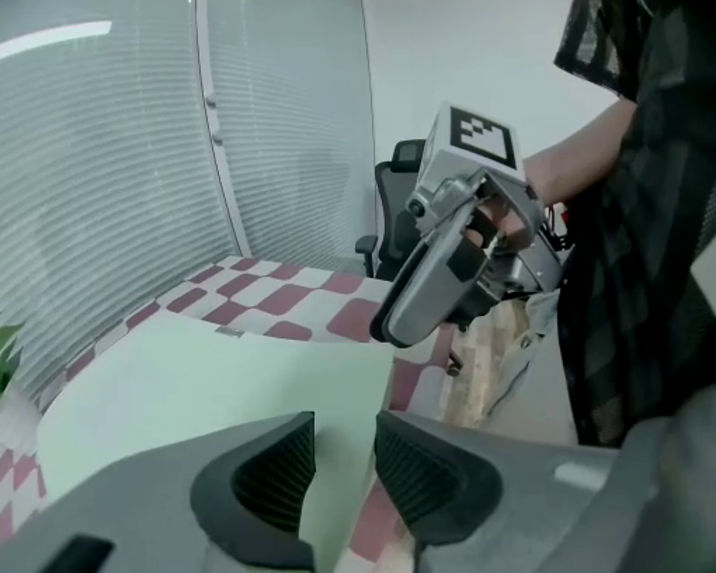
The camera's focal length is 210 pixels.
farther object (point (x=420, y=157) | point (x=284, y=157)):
point (x=420, y=157)
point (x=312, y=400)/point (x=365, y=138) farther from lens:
point (x=365, y=138)
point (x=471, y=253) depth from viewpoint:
4.7 inches
